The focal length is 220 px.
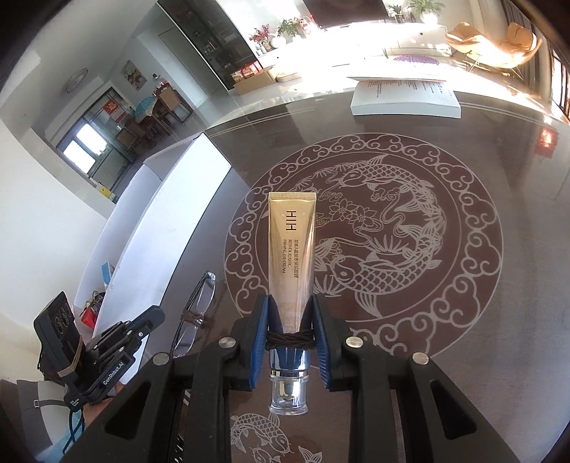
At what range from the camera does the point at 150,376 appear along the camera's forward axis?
52 mm

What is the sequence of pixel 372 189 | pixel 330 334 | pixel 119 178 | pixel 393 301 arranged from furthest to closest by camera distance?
pixel 119 178 > pixel 372 189 > pixel 393 301 > pixel 330 334

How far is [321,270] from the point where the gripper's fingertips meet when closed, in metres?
0.098

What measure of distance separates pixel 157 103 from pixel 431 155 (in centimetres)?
466.8

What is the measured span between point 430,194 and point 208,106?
4209 millimetres

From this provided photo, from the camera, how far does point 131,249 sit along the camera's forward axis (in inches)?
10.47

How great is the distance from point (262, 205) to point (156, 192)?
6.99 inches

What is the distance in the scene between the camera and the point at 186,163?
332 mm

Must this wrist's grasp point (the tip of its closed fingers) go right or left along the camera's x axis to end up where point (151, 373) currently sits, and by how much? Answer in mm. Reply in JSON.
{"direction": "left", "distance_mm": 49}

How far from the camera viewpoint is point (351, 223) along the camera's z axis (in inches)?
9.21

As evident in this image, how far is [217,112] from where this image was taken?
271.0 centimetres

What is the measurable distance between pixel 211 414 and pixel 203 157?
0.399m

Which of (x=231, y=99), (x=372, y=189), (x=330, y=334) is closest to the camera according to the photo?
(x=330, y=334)

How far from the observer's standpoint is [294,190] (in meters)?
0.299

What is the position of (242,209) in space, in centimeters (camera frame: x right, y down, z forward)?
(-7.2, -4.7, 32.7)

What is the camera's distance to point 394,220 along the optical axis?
21.4cm

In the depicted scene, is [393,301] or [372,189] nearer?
[393,301]

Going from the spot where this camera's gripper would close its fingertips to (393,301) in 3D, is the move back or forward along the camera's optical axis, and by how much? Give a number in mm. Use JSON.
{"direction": "forward", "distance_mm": 47}

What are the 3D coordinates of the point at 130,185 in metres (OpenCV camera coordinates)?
(-0.426, -0.148, 0.460)

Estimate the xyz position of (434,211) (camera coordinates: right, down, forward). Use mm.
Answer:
(154, -32, 197)

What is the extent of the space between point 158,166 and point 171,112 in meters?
4.202

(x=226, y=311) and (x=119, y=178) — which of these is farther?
(x=119, y=178)

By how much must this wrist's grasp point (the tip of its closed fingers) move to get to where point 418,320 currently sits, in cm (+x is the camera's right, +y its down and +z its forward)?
(11.0, 3.2, 2.8)

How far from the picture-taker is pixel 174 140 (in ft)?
10.119

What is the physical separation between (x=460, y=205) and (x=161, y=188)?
0.412 meters

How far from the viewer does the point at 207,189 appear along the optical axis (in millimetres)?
377
